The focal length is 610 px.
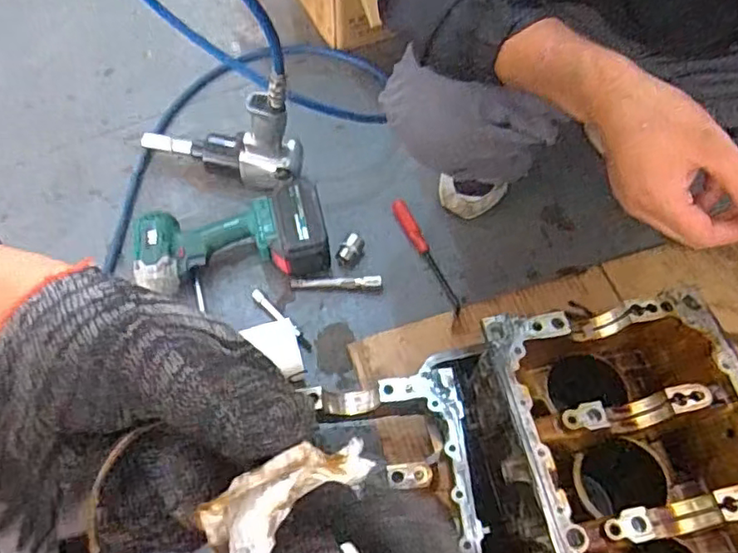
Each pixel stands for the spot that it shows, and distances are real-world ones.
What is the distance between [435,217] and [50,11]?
829mm

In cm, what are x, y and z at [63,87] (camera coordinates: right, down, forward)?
(-52.2, -32.3, 105.0)

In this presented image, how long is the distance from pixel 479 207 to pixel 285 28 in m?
0.51

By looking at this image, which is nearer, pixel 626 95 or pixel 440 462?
pixel 626 95

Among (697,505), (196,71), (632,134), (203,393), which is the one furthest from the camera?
(196,71)

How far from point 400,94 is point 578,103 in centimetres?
17.8

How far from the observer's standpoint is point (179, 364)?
191mm

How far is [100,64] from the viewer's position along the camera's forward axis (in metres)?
1.07

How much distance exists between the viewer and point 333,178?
0.98m

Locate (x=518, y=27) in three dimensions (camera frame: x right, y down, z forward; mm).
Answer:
(120, -200, 494)

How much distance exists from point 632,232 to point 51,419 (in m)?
0.84

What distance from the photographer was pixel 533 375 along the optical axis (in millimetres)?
648

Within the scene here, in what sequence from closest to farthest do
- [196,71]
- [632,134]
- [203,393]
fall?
[203,393] < [632,134] < [196,71]

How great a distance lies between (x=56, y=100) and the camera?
3.447 ft

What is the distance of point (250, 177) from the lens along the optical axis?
92.2 centimetres

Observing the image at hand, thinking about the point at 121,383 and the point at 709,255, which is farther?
the point at 709,255

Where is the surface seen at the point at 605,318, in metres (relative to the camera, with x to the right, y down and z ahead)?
(0.241, 0.043, 0.626)

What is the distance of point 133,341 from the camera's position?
197 mm

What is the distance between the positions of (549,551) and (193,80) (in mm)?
901

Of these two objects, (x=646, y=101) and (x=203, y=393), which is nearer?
(x=203, y=393)

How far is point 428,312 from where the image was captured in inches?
33.33

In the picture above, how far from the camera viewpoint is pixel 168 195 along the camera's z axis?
96.4 centimetres

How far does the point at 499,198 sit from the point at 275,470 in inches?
31.87
